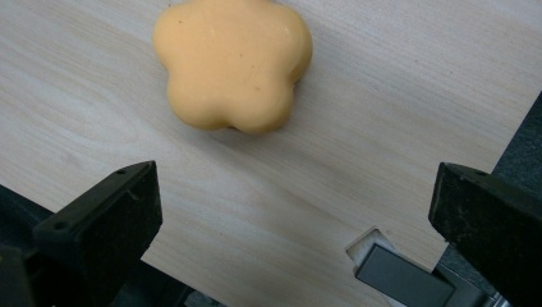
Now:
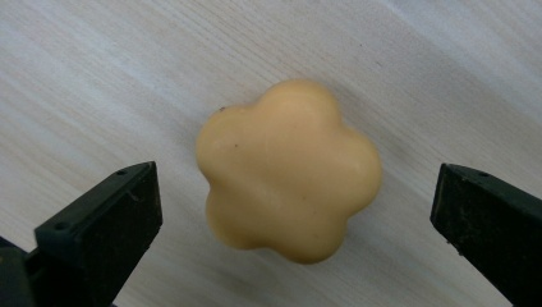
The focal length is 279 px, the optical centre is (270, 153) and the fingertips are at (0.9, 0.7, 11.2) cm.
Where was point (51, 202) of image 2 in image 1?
[53, 149]
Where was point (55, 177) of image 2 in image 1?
[54, 124]
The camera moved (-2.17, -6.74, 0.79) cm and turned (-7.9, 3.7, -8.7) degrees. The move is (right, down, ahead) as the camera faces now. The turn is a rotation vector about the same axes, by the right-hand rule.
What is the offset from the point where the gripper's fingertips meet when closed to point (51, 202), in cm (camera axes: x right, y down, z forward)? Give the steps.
Match in image 1: (53, 149)
Lens distortion: small
Without the rotation = (53, 149) rotated by (7.9, -3.7, 8.7) degrees = (24, 72)
Shift in y = 72 - 202 = -130 px
Pixels from centre = 72 - 153 = -81 px
Depth = (focal length × move down - pixels from centre × move ahead) / shift = (279 × (-6.74) - (-81) × 0.79) / (-130) = (-1880.46 - (-63.99)) / (-130) = -1816.47 / (-130) = 14.0 cm
Right of the camera = (x - centre x) × depth / focal length = (51 - 270) × 14.0 / 279 = -11.0 cm
Down from the camera = (y - centre y) × depth / focal length = (202 - 153) × 14.0 / 279 = 2.5 cm
From the fingertips = (right, down, depth) - fingertips = (-11.0, 2.5, 14.0) - (0.9, 0.7, 11.2) = (-11.9, 1.8, 2.8) cm
If I closed now, would that point be between the fingertips? no
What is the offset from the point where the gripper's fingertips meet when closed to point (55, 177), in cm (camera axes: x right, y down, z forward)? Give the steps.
Match in image 1: (54, 124)
Lens distortion: small
Without the rotation = (54, 124) rotated by (7.9, -3.7, 8.7) degrees = (26, 44)
Shift in y = 44 - 177 = -133 px
Pixels from centre = 44 - 153 = -109 px
Depth = (focal length × move down - pixels from centre × move ahead) / shift = (279 × (-6.74) - (-109) × 0.79) / (-133) = (-1880.46 - (-86.11)) / (-133) = -1794.35 / (-133) = 13.5 cm
Right of the camera = (x - centre x) × depth / focal length = (55 - 270) × 13.5 / 279 = -10.4 cm
Down from the camera = (y - centre y) × depth / focal length = (177 - 153) × 13.5 / 279 = 1.2 cm
From the fingertips = (right, down, depth) - fingertips = (-10.4, 1.2, 13.5) - (0.9, 0.7, 11.2) = (-11.3, 0.5, 2.3) cm
If I closed now, would that point be between the fingertips? no
